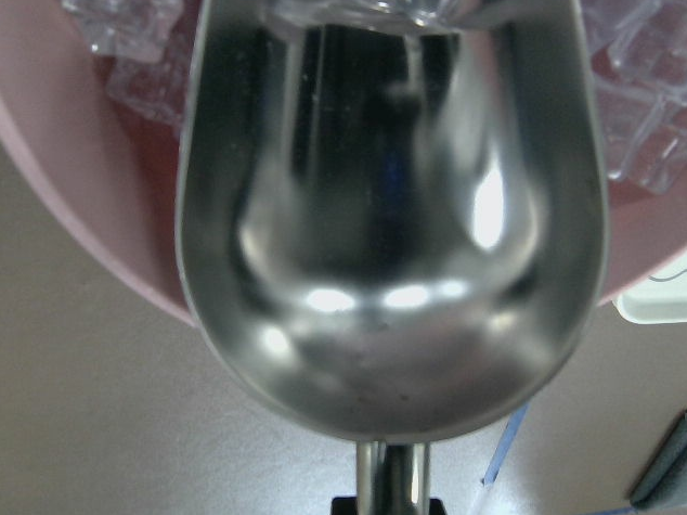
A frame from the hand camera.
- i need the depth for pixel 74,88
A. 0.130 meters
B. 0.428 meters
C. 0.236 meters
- A.
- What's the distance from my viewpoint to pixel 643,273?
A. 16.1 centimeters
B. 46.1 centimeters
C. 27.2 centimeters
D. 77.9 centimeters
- A.
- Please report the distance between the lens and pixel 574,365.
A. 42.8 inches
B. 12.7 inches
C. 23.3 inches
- B.
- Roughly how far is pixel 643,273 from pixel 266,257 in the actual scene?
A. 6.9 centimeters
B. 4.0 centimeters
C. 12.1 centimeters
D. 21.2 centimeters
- C.
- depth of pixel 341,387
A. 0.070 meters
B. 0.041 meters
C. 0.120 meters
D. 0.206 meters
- C.
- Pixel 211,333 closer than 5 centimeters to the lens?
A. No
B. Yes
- A.
